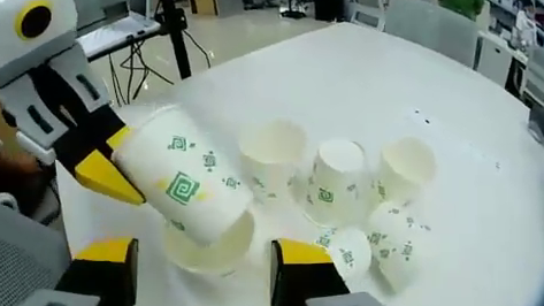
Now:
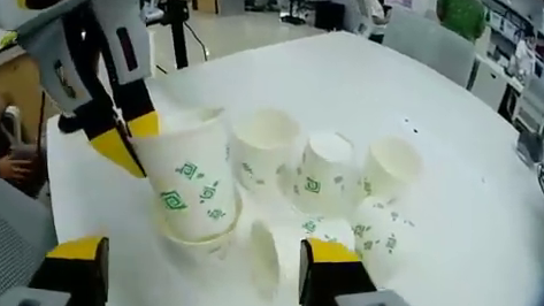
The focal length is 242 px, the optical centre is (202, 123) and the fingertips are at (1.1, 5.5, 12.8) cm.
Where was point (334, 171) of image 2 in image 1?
[346, 181]
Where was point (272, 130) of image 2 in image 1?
[278, 143]
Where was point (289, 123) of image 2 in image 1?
[296, 134]
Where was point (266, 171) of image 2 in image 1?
[276, 185]
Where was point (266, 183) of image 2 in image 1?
[277, 196]
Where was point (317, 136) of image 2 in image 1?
[327, 144]
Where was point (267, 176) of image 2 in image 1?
[278, 189]
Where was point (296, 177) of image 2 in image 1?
[308, 187]
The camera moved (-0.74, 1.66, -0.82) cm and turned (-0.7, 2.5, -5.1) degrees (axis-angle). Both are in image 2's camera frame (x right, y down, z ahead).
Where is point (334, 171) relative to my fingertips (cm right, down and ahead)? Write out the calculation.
Same point in image 1: (346, 181)
Lens distortion: too large to triangulate
Depth by eye ≈ 20.8 cm
Right of the camera ≈ 12.9 cm
Down from the camera ≈ 4.8 cm
Offset = (right, down, depth) − fingertips = (12.9, 4.8, 20.8) − (1.1, 5.5, 12.8) = (11.8, -0.7, 8.0) cm
Between the fingers? no
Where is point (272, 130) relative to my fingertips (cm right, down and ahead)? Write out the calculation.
Same point in image 1: (278, 143)
Lens distortion: too large to triangulate
Depth by eye ≈ 25.7 cm
Right of the camera ≈ 7.6 cm
Down from the camera ≈ 0.8 cm
Offset = (right, down, depth) − fingertips = (7.6, 0.8, 25.7) − (1.1, 5.5, 12.8) = (6.5, -4.7, 12.9) cm
Between the fingers? no
